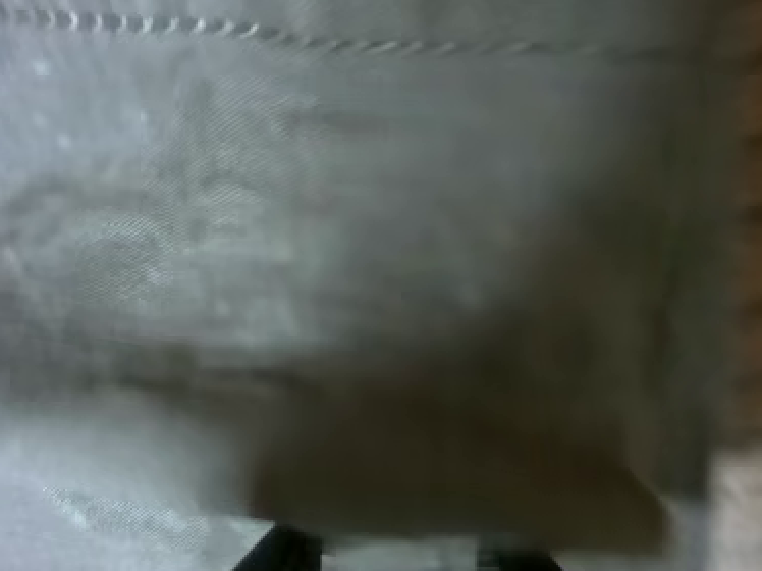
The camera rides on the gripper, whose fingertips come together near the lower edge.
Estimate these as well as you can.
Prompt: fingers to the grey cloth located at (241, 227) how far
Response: Approximately 51 mm.

